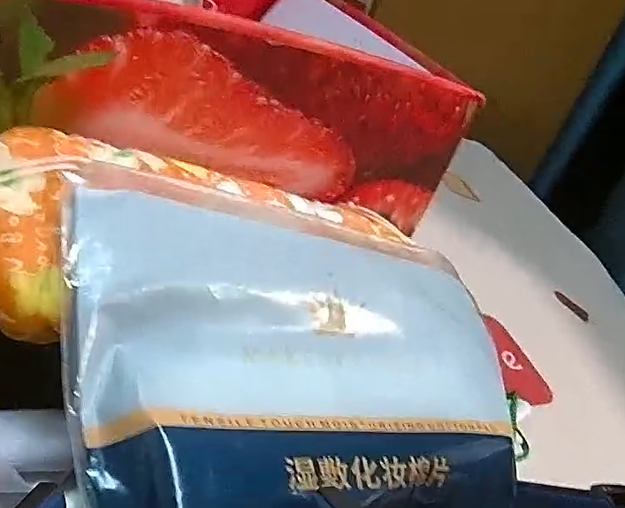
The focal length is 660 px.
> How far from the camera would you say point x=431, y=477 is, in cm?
19
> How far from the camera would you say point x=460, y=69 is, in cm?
87
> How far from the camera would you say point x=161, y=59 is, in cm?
25
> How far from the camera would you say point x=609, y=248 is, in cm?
73
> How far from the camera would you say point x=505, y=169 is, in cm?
76
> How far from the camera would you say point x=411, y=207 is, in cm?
37
